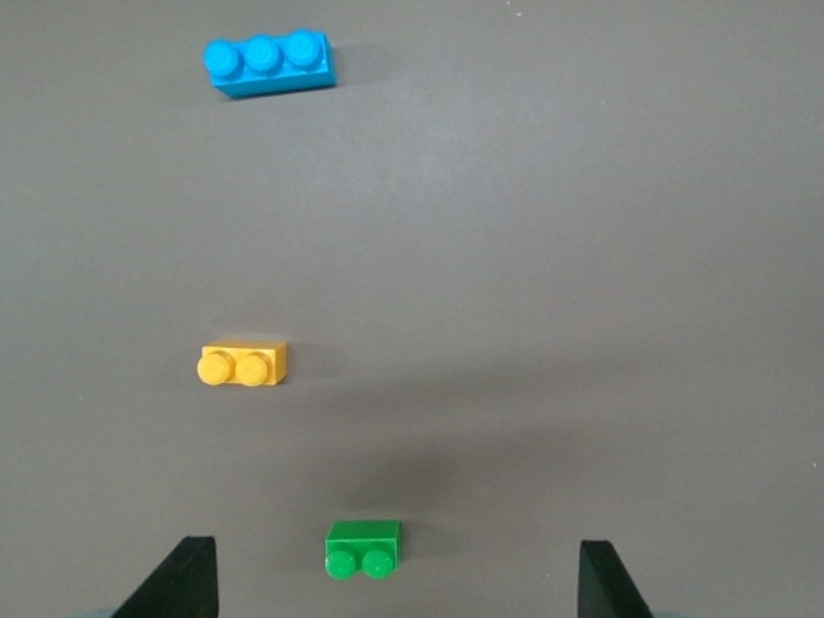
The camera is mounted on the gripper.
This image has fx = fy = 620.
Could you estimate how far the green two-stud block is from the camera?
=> Around 536 mm.
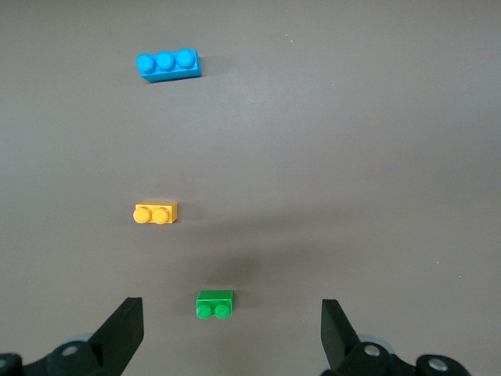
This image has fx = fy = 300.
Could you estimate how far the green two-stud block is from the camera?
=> Around 536 mm.
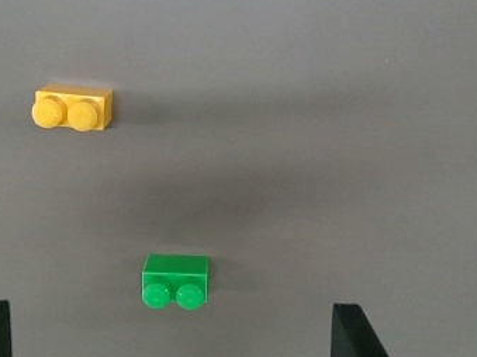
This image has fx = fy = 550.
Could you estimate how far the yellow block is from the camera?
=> Around 477 mm.
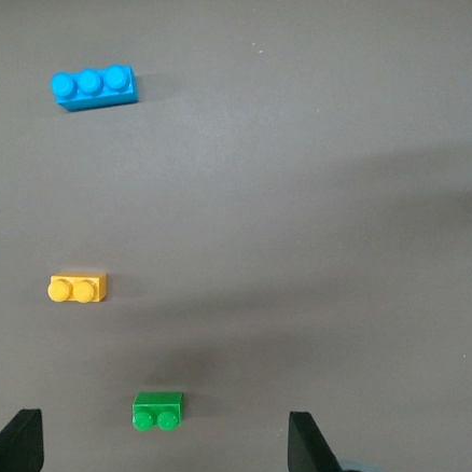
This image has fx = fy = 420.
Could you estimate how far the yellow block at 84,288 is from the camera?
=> Around 517 mm.
